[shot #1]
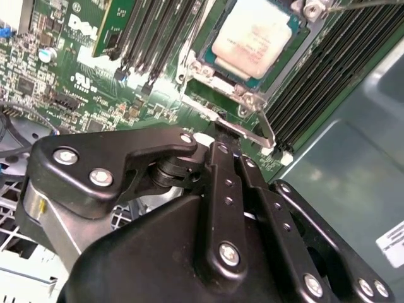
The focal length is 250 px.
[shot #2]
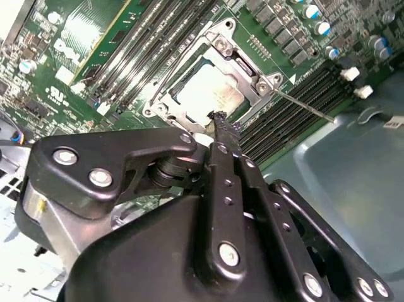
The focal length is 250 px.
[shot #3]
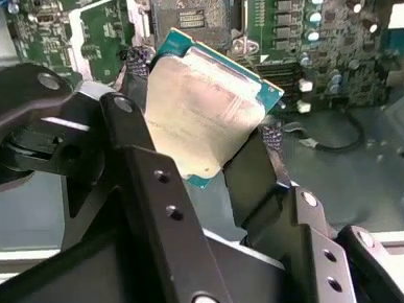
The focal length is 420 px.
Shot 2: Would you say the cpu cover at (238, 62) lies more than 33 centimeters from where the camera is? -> No.
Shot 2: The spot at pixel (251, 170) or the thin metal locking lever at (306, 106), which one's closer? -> spot at pixel (251, 170)
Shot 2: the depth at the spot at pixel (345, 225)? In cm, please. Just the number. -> 15.5
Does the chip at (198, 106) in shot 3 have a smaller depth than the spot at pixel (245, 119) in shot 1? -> Yes.
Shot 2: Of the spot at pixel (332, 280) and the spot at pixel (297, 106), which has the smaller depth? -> spot at pixel (332, 280)
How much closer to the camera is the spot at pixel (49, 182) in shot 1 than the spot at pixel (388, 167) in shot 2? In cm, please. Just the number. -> 9.2
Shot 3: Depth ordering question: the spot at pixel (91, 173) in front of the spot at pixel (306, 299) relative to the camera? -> No.
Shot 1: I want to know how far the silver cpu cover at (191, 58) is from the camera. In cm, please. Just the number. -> 17.7
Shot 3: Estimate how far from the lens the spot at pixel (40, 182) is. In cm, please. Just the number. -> 31.2
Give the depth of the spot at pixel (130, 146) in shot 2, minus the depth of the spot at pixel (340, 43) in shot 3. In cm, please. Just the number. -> -24.4
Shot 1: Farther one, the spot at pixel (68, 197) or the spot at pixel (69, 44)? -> spot at pixel (69, 44)
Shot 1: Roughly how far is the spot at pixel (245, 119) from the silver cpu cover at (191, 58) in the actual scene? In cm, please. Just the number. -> 6.6
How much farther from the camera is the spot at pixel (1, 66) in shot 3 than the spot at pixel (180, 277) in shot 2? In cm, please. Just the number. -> 28.5
